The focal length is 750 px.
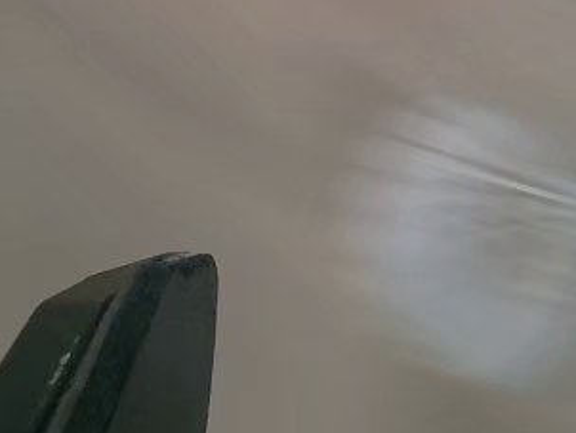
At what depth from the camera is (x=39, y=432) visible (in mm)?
62

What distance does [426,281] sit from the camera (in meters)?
0.200

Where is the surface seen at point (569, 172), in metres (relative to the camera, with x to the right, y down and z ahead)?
(0.092, -0.014, 0.235)

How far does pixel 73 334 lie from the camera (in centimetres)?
7.2

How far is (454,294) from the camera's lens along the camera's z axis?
0.199m

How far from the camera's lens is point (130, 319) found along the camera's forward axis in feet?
0.244

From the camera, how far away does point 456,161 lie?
0.227m

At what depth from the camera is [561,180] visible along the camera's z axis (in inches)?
9.14

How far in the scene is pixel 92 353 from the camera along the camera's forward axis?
69 mm

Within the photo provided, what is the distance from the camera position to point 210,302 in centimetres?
10.1
